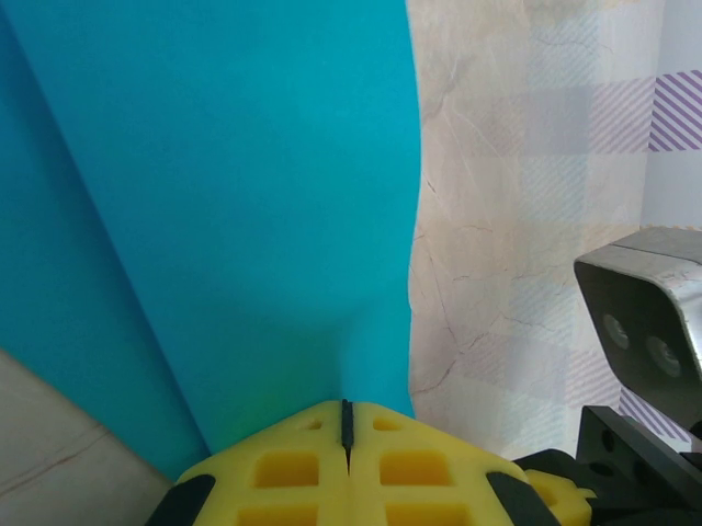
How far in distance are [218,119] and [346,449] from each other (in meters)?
0.057

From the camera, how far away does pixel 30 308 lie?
0.052 m

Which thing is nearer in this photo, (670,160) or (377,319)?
(377,319)

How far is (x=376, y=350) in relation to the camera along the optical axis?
0.107 m

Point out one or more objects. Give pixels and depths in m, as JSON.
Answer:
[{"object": "paper", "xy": [219, 197], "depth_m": 0.070}]

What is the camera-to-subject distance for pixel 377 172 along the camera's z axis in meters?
0.101

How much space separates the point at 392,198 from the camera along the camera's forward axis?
10.6 cm

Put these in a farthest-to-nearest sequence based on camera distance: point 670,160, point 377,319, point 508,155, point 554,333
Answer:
point 670,160 > point 554,333 > point 508,155 > point 377,319

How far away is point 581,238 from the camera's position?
0.268m

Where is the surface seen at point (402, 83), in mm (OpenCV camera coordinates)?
(14, -44, 105)

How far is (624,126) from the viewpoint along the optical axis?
341 millimetres

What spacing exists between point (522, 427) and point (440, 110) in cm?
16.9

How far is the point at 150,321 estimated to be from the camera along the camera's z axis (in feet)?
0.208

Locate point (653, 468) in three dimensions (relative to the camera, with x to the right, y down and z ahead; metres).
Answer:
(0.083, 0.055, 0.115)

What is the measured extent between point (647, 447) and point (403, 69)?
126mm

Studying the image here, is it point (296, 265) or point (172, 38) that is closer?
point (172, 38)

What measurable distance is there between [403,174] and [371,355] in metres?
0.046

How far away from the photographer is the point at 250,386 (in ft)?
0.257
